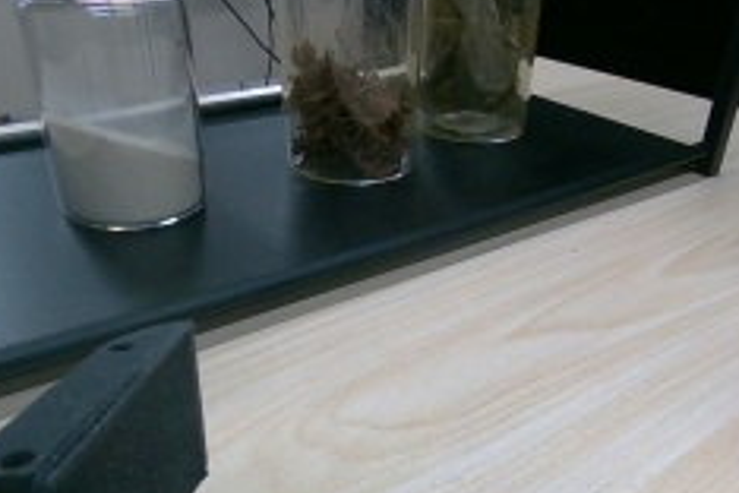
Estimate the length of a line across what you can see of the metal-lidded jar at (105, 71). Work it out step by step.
Real span ~ 5.4 cm
Edge pixels: (38, 84), (190, 56)
Span in the image = sqrt((190 - 38)**2 + (84 - 56)**2) = 155 px
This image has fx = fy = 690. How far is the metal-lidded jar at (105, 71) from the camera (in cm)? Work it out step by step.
Distance = focal length * real span / span in the image = 690 * 5.4 / 155 = 24.0 cm
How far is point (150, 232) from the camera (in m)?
0.272
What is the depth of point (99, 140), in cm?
24.8
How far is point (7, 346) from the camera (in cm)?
19.4
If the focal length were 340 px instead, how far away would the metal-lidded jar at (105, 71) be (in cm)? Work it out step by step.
Distance = focal length * real span / span in the image = 340 * 5.4 / 155 = 11.8 cm
